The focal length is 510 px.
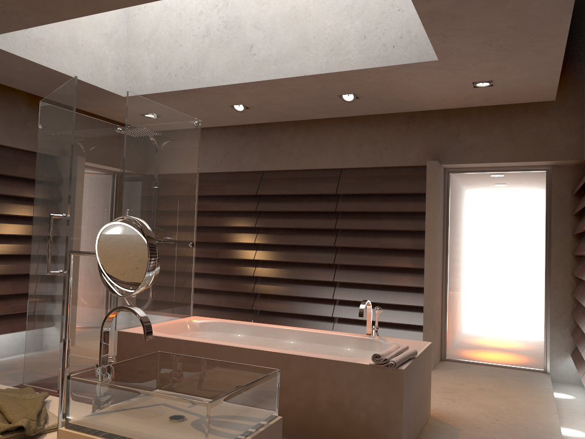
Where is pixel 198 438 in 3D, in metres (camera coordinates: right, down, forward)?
(-0.20, 0.46, 1.05)

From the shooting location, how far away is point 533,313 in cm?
494

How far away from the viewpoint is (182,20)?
4.62 meters

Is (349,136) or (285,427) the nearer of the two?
(285,427)

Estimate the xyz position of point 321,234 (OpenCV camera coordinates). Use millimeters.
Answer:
(319, 167, 5597)

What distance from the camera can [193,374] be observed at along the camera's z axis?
146 cm

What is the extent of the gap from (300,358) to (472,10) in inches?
87.3

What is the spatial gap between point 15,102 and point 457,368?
16.5 ft

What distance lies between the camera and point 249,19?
432 centimetres

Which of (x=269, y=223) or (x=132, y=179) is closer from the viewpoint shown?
(x=132, y=179)

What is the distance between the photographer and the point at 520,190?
16.6 ft

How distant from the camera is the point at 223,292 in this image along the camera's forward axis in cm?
610

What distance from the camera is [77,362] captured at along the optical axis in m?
4.36

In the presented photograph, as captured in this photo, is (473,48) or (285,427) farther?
(473,48)

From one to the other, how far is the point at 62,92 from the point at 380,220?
3219 millimetres

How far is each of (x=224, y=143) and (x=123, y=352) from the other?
10.8 ft

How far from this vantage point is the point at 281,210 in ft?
18.9

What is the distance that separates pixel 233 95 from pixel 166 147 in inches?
39.1

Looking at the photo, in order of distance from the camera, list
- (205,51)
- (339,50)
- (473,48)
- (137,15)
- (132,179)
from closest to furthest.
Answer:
(473,48)
(132,179)
(339,50)
(205,51)
(137,15)

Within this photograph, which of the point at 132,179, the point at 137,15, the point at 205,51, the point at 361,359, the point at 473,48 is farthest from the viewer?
the point at 137,15

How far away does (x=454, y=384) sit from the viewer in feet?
14.2

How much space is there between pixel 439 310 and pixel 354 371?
8.34ft

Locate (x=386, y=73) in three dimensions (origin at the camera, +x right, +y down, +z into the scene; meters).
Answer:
(0.73, -1.14, 3.95)
